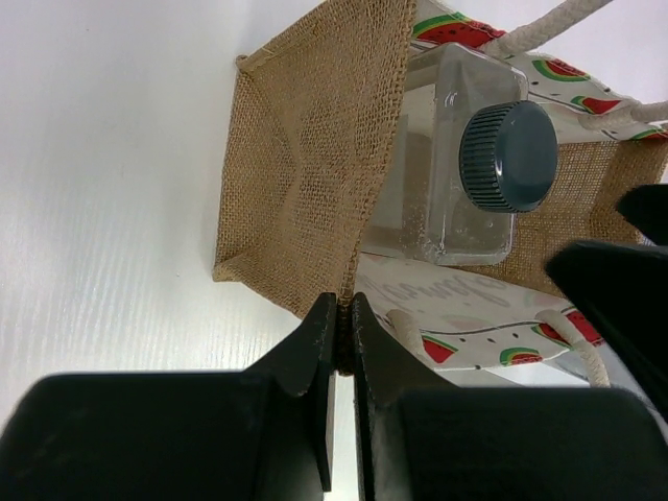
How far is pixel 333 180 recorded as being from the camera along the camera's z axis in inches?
6.26

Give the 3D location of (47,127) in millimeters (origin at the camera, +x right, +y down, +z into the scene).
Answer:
(-148, -63, 205)

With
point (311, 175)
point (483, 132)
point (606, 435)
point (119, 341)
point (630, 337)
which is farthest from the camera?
point (119, 341)

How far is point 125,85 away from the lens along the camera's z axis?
22.1cm

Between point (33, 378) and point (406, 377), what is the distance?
22.7 cm

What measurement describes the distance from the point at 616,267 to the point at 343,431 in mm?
285

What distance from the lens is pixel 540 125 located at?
132mm

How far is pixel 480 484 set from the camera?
1.13 inches

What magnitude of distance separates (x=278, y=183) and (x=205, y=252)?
0.077 m

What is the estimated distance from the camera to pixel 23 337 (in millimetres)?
209

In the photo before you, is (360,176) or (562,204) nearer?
(360,176)

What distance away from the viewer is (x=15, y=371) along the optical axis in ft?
0.688

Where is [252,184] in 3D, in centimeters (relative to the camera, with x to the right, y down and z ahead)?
(-5.1, -3.9, 24.0)

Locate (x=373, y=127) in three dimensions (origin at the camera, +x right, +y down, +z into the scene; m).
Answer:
(0.012, -0.042, 0.139)

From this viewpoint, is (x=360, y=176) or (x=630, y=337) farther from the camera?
(x=360, y=176)

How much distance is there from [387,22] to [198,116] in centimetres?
14.9

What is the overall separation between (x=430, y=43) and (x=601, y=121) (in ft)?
0.460

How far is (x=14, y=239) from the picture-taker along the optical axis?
20.3 cm

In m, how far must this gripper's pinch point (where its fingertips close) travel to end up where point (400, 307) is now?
0.078

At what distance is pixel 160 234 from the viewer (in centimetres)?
24.0

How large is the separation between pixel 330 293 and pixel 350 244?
0.060ft

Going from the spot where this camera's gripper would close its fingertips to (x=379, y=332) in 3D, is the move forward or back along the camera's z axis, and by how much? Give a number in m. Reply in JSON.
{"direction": "back", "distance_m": 0.044}

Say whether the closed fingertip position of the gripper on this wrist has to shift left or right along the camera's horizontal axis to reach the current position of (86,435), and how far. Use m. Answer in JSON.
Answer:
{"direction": "left", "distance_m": 0.020}

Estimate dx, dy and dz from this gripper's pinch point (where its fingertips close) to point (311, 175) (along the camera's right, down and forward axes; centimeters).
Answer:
(-1.3, -5.1, 2.6)

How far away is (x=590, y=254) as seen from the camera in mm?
106

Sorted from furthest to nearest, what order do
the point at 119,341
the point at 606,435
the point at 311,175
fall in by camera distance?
the point at 119,341, the point at 311,175, the point at 606,435

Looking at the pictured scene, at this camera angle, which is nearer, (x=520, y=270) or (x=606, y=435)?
(x=606, y=435)
